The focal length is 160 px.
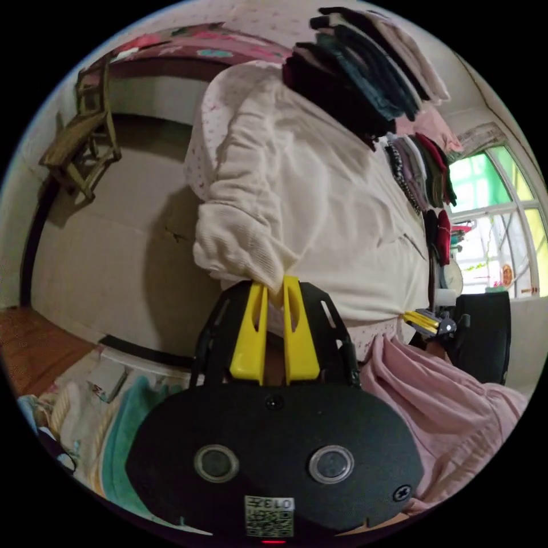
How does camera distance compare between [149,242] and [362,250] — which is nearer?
[362,250]

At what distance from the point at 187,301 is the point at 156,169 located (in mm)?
974

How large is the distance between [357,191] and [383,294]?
27.9cm

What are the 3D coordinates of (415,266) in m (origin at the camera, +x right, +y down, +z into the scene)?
(0.661, -0.056, 0.597)

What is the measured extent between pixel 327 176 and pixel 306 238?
0.614 ft

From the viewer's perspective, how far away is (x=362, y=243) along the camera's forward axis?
32.2 centimetres

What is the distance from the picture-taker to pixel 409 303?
0.525 m

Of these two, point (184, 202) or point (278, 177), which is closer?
point (278, 177)

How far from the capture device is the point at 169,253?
87.7 cm

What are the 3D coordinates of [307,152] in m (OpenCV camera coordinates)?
(0.066, -0.272, 0.282)

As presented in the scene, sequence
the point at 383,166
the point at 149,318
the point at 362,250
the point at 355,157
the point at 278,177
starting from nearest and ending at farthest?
1. the point at 278,177
2. the point at 362,250
3. the point at 355,157
4. the point at 383,166
5. the point at 149,318

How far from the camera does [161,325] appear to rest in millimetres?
847

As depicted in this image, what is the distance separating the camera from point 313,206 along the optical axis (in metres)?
0.258

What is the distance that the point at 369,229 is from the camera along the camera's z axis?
0.340 metres

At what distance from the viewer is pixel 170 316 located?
0.877m

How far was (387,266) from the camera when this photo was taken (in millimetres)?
394

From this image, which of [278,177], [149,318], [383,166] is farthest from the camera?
[149,318]

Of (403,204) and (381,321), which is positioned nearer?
(381,321)

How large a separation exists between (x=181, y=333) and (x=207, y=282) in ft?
1.240

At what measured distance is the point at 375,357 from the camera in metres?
0.309

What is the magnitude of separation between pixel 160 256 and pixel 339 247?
1018 mm

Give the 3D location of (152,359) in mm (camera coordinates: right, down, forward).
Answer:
(-765, 500, 739)

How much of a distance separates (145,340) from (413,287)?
1514 mm
